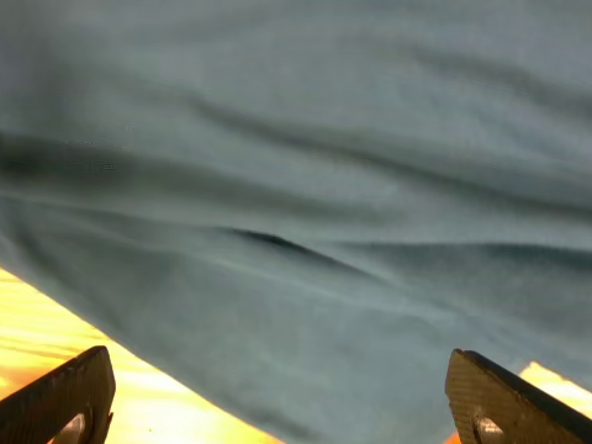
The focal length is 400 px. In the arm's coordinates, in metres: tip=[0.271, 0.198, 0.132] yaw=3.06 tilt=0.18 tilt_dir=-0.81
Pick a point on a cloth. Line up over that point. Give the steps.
Cloth: at (323, 189)
Going straight down, the gripper lands at: (323, 205)
Offset right in the picture ≈ 0.000 m
Offset up in the picture ≈ 0.010 m
Picture right, in the arm's axes = (cos(yaw), sin(yaw)) = (cos(3.06), sin(3.06)) = (-0.997, 0.082)
Picture up, in the arm's axes = (-sin(yaw), cos(yaw)) = (-0.082, -0.997)
Move = offset right × picture right + offset up × picture up = 0.000 × (-0.997, 0.082) + 0.010 × (-0.082, -0.997) = (-0.001, -0.010) m
Target = tip + move = (0.271, 0.198) + (-0.001, -0.010) = (0.270, 0.188) m
Distance to move = √((-0.001)² + (-0.010)²) = 0.010 m
Lined up before moving (within 0.02 m)? 0.010 < 0.02, so yes
